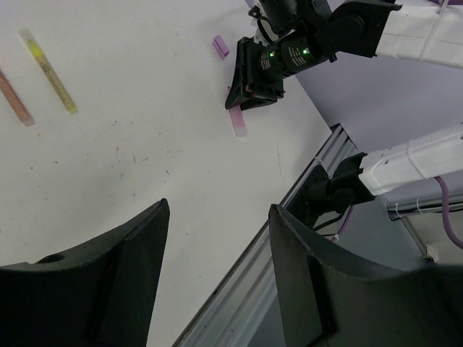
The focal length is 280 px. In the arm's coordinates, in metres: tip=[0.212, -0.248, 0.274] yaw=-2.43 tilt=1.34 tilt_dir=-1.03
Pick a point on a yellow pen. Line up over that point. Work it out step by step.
Yellow pen: pixel (37, 53)
Where the gripper would land: (102, 257)
Gap right in the picture ≈ -0.128 m
Gap up in the picture ≈ 0.246 m
Picture right, in the arm's axes = (cos(yaw), sin(yaw)) = (cos(-2.43), sin(-2.43)) = (-0.757, -0.653)
Picture up, in the arm's axes = (-sin(yaw), cos(yaw)) = (0.653, -0.757)
Move = gap right * picture right + gap up * picture up = -0.128 * (-0.757, -0.653) + 0.246 * (0.653, -0.757) = (0.258, -0.103) m
Goal = tip + move = (0.212, -0.248) + (0.258, -0.103) = (0.470, -0.351) m
Distance to move = sqrt(0.258^2 + (-0.103)^2) = 0.278 m
Lined up already (within 0.02 m)? 0.278 >= 0.02, so no
